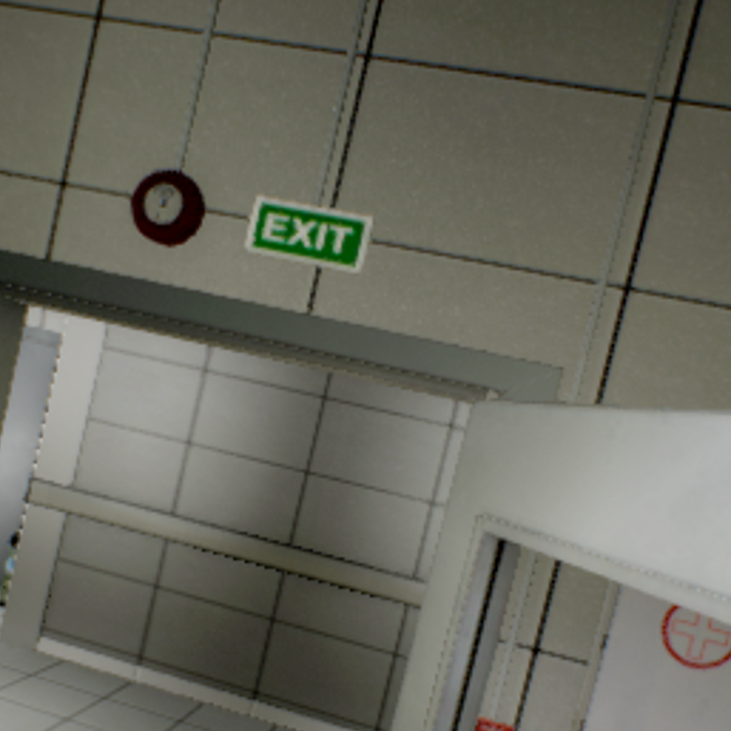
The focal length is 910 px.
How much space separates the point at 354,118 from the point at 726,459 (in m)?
1.56

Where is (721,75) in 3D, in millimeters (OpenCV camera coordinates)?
(890, -711, 2511)

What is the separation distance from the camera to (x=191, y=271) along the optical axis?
2645 millimetres

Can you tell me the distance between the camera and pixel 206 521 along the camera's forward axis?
5806mm

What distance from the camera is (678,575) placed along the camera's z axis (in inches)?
57.7

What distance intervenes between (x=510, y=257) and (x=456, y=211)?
0.63 ft

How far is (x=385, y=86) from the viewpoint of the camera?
8.63ft

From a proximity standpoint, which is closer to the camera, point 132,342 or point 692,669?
point 692,669

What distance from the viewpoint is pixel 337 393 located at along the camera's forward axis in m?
5.80

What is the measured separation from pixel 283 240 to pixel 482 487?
906mm

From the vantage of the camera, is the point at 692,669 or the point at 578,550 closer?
the point at 578,550

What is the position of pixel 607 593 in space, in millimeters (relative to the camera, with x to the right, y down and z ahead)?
(625, 605, 2365)

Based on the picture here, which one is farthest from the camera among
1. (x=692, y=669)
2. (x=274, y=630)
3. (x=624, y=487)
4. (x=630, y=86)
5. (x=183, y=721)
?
(x=274, y=630)

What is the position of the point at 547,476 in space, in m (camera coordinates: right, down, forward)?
(0.38, 0.24, 1.94)

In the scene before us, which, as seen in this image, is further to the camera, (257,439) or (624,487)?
(257,439)

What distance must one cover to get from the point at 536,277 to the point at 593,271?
0.14 metres

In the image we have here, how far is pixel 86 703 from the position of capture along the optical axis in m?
5.06

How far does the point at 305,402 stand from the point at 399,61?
339 cm

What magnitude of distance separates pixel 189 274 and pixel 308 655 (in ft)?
12.0

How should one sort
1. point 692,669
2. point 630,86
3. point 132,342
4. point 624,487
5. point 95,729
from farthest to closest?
point 132,342
point 95,729
point 630,86
point 692,669
point 624,487

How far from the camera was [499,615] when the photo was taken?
2.13 metres

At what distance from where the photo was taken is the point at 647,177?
2504 mm

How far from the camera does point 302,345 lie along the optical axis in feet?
8.39
